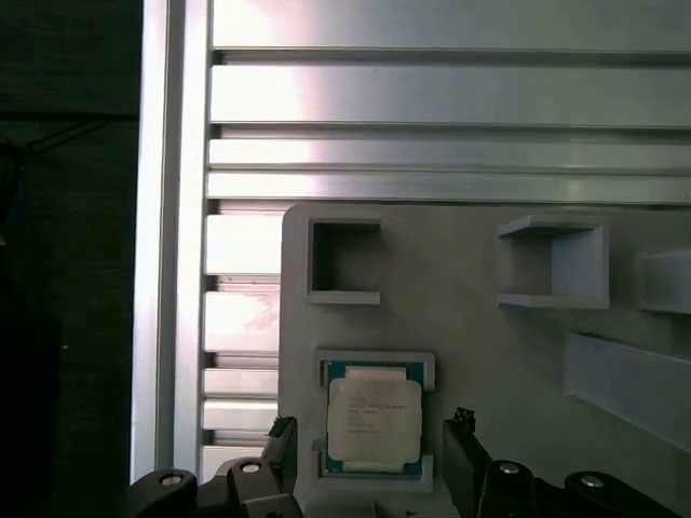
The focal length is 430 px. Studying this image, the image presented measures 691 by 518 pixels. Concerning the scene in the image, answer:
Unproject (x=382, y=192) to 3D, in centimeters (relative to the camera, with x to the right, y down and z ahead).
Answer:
(2.0, -3.7, 22.1)

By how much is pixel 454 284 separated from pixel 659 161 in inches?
4.94

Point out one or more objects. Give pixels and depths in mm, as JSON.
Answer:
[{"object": "cpu", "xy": [373, 422], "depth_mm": 196}]

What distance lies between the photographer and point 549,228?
7.05 inches

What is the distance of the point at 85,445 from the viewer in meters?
1.06

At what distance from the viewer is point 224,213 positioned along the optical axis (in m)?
0.23

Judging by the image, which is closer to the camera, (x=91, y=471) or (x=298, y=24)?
(x=298, y=24)

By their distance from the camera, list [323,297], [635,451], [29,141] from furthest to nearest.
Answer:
[29,141] → [635,451] → [323,297]

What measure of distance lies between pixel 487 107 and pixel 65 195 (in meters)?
1.17

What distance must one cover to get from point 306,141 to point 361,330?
0.10 meters

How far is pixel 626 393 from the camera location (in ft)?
0.54

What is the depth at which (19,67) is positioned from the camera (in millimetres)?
1106

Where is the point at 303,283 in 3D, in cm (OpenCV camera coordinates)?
(-1.6, 0.7, 17.5)

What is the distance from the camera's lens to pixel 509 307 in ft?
0.69

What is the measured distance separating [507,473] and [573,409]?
0.12 metres

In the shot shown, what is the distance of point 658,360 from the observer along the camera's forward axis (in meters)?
0.15

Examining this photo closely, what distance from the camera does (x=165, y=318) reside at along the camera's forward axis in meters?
0.22

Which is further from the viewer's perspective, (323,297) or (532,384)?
(532,384)
